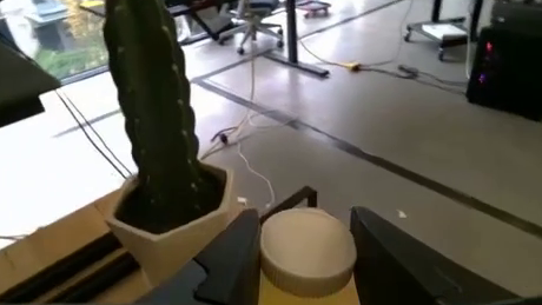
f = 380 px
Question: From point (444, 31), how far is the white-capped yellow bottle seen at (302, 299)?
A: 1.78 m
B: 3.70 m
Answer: B

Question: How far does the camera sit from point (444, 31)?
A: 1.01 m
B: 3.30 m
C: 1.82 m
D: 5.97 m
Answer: B

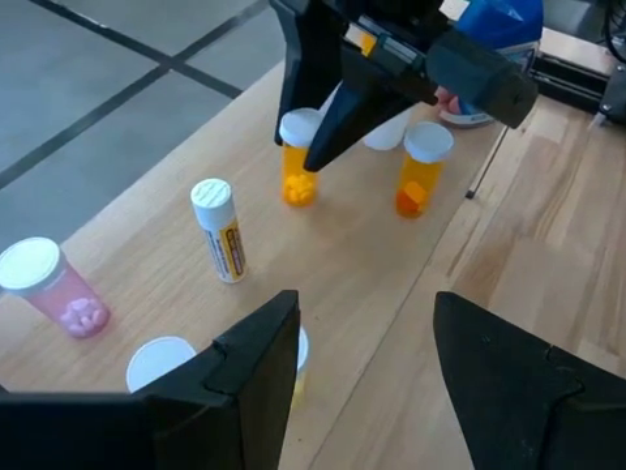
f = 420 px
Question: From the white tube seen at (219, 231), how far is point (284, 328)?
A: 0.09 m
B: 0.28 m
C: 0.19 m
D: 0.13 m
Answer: D

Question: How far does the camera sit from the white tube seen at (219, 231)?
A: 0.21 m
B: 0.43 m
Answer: A

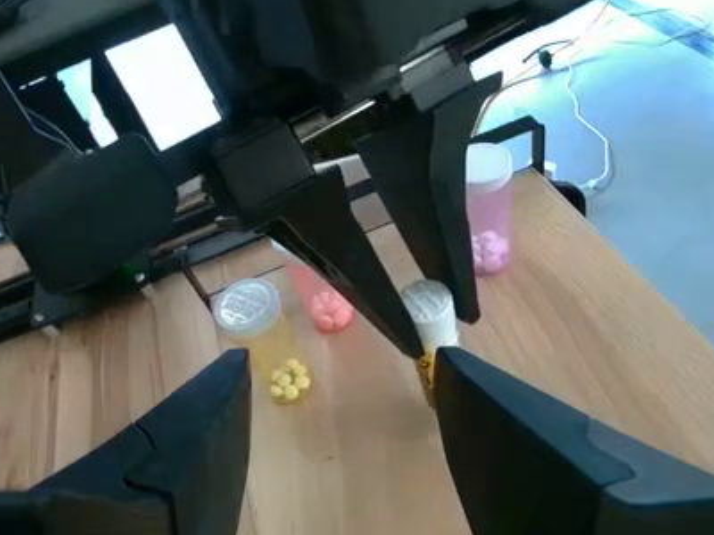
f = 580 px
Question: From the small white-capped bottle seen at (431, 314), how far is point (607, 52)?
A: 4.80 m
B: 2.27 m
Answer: B

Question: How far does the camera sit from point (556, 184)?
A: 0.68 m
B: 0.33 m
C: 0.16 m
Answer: B

